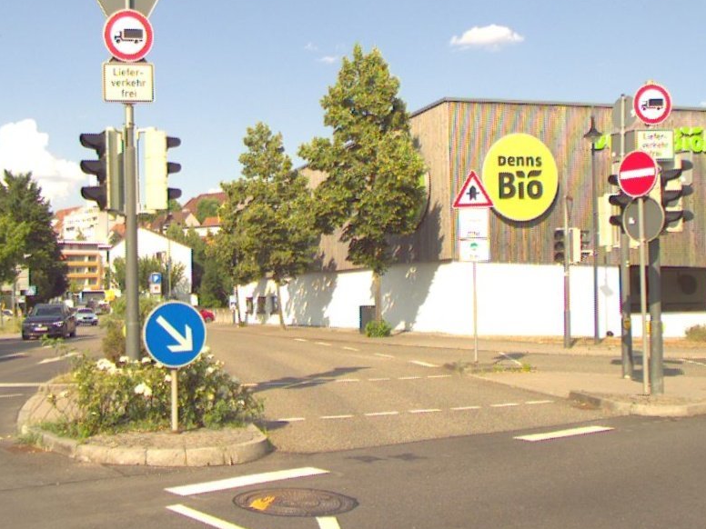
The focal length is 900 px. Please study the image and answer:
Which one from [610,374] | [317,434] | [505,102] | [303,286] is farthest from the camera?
[303,286]

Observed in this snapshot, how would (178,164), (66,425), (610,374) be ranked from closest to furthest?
(66,425) → (178,164) → (610,374)

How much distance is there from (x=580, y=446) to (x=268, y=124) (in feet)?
114

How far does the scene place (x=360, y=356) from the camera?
21.0 meters

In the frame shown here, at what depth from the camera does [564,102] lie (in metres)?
34.1

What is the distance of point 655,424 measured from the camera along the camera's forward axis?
10.9 meters

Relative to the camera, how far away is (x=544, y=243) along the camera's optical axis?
3361cm

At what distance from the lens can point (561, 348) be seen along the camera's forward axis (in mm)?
25527

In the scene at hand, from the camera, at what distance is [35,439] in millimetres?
8312

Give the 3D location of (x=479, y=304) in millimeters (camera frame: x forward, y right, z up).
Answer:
(32799, 4329, -1372)

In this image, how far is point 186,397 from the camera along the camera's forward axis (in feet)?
28.2

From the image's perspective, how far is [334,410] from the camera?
11.4 meters

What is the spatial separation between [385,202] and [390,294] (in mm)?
7904

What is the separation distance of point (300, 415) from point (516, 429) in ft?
8.08

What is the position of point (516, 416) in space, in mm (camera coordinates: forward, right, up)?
(11272, 1925, -1772)

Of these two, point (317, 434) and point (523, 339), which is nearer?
point (317, 434)

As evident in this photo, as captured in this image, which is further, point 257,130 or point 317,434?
point 257,130

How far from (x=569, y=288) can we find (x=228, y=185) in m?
16.6

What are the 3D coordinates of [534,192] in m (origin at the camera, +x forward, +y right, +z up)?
(33.13, 6.24, 2.41)

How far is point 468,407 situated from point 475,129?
22.0 m

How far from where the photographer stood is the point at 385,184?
30.0m

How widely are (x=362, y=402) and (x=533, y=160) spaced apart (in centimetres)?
2239

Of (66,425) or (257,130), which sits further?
(257,130)
